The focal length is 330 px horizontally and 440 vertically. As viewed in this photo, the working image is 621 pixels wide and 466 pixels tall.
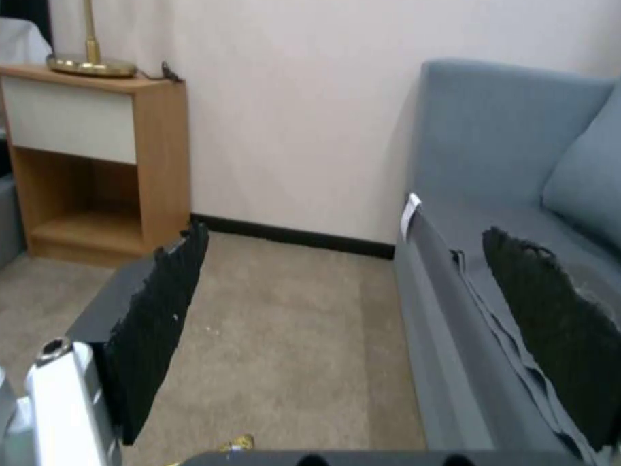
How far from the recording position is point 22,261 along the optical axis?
1.049 metres

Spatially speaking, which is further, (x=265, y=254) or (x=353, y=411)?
(x=265, y=254)

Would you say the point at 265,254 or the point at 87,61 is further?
the point at 265,254

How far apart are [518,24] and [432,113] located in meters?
0.372

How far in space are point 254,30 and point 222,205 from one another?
1.658 ft

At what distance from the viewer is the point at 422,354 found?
709 millimetres

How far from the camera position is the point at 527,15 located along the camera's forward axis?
104.8 cm

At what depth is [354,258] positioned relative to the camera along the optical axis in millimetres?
1300

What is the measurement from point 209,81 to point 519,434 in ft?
3.938

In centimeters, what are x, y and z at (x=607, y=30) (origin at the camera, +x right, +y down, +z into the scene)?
(93.9, -48.2, 103.3)

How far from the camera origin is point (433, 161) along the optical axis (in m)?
1.043

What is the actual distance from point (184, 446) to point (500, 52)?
124.1 cm

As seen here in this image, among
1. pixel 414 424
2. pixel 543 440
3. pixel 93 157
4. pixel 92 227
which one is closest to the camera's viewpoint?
pixel 543 440

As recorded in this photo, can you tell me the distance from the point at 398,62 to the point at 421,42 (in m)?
0.085

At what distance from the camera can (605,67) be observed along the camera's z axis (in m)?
1.060

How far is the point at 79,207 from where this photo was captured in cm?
122.3

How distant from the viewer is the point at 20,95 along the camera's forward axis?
93.1 cm

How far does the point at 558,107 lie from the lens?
946mm

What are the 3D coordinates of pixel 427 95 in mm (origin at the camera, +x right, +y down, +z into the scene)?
(365, -321, 1027)

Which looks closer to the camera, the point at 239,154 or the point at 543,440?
the point at 543,440

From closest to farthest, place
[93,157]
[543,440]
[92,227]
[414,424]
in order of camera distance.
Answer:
[543,440] < [414,424] < [93,157] < [92,227]

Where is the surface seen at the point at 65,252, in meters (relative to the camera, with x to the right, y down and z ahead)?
(-0.786, 0.048, 1.072)

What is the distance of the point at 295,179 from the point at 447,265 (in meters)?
0.756
